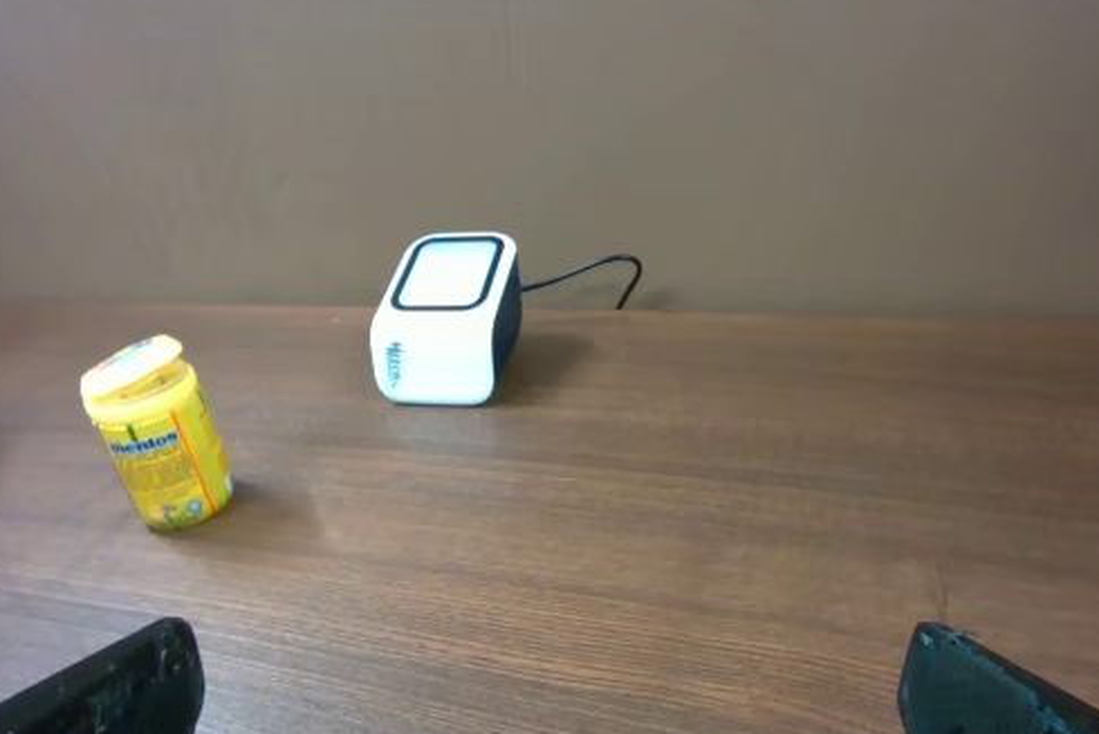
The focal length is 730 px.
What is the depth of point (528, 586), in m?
0.351
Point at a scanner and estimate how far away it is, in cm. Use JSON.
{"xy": [447, 319], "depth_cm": 49.8}
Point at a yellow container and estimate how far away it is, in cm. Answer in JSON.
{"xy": [160, 436], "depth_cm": 39.0}
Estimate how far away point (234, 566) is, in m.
0.386
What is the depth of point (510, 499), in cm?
41.5
